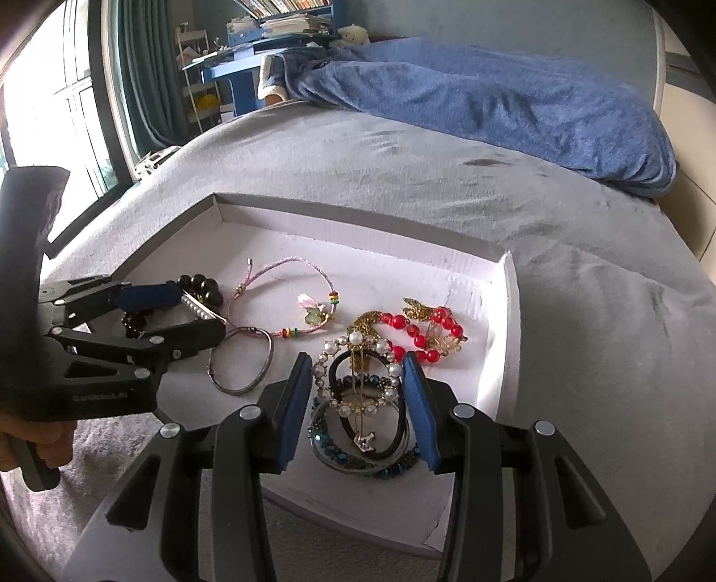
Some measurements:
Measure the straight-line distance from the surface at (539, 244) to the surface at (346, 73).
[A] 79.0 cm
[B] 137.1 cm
[A] 79.0 cm

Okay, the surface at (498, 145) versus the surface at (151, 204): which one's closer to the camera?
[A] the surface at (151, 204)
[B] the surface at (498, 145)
[A] the surface at (151, 204)

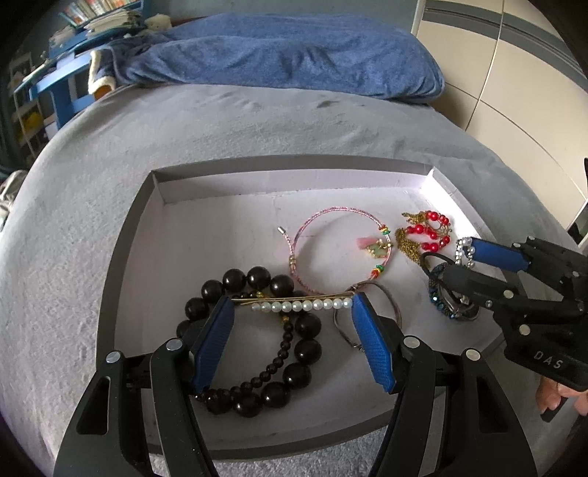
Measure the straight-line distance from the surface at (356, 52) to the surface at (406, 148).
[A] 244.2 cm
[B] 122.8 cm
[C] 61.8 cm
[C] 61.8 cm

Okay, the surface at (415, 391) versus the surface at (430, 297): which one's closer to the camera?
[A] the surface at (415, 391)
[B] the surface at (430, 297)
[A] the surface at (415, 391)

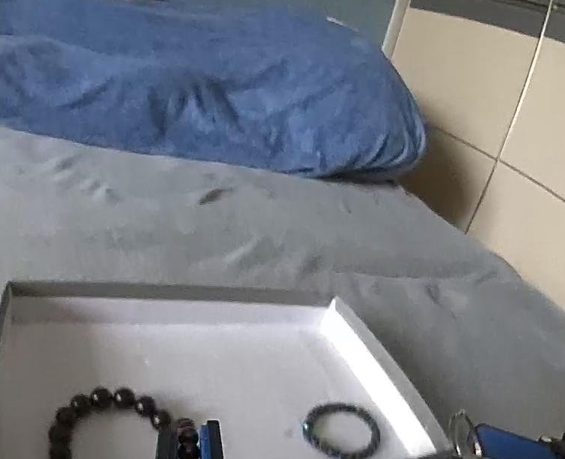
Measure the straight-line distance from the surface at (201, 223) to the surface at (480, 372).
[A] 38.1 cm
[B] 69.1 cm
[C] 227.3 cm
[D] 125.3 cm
[A] 38.1 cm

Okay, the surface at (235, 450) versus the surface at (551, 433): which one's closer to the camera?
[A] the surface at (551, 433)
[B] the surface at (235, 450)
[B] the surface at (235, 450)

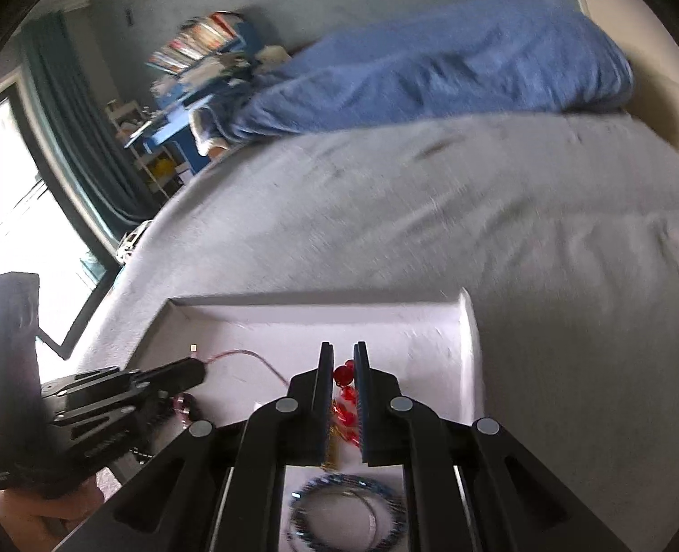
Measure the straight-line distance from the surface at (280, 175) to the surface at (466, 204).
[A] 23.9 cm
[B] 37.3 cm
[B] 37.3 cm

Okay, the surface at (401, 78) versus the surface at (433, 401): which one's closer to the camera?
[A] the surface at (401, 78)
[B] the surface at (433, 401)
[B] the surface at (433, 401)

